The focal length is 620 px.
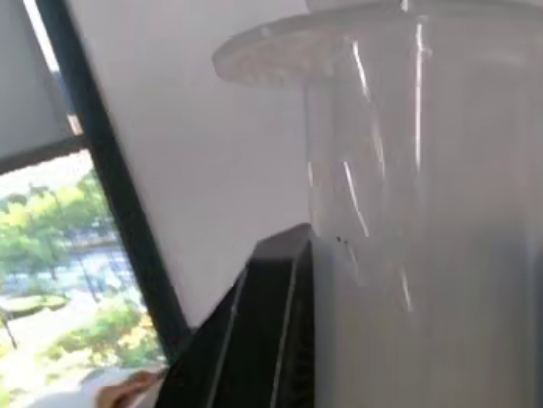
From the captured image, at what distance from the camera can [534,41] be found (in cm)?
7.5

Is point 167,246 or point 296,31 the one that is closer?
point 296,31

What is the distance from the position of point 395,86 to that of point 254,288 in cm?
3.1

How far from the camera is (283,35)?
0.083 m

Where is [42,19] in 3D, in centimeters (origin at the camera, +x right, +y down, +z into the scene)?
(-28.1, -22.8, 78.6)

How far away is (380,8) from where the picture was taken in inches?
2.95

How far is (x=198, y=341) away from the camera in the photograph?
71 mm

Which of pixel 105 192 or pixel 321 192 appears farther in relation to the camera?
pixel 105 192

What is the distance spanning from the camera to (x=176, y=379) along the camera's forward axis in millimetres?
67

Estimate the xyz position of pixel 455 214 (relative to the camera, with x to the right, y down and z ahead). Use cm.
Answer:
(2.3, 0.1, 7.7)

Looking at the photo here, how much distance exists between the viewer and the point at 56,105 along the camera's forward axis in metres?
0.873

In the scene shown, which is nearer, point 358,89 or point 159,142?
point 358,89

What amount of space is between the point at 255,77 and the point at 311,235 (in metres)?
0.027

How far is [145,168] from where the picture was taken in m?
0.845

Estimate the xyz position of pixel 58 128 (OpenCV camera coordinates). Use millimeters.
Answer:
(-295, -105, 884)

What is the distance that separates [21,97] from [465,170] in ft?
2.994

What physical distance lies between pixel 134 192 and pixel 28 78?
0.218 metres

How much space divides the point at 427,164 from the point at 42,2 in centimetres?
80.6

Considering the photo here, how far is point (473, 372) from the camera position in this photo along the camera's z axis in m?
0.077

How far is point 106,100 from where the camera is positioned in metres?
0.826
